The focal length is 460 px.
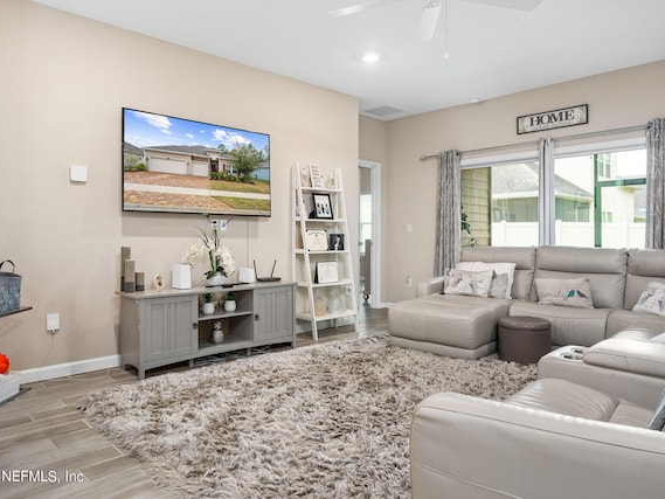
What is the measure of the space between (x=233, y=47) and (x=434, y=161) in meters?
3.26

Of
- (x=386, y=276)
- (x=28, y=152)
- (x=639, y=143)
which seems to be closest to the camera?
(x=28, y=152)

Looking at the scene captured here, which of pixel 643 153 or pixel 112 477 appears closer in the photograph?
pixel 112 477

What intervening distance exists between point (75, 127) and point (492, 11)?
3.33 m

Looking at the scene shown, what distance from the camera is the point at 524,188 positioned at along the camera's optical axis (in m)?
5.74

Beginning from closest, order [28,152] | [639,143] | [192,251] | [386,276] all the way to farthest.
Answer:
[28,152]
[192,251]
[639,143]
[386,276]

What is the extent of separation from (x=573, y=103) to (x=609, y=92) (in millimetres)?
352

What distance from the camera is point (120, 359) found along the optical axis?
12.3ft

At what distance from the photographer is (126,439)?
2.30 meters

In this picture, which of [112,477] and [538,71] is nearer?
[112,477]

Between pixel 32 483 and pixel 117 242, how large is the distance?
2170 mm

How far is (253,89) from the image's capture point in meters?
4.70

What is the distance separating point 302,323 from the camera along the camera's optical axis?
515 centimetres

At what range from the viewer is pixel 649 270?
3964 mm

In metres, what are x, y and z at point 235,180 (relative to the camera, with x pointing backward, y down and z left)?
(-4.43, -0.67, 0.94)

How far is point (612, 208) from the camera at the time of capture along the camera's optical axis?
502 centimetres

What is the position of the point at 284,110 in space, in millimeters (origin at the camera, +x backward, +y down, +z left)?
(-4976, -1510, 521)

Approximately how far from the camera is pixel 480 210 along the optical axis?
20.2ft

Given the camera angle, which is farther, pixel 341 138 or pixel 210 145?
pixel 341 138

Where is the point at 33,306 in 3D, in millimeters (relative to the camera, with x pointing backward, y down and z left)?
(-3345, 420, 2195)

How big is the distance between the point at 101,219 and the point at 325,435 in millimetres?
2556

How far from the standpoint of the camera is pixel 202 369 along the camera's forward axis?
3.50 meters

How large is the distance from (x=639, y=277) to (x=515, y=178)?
2152 mm
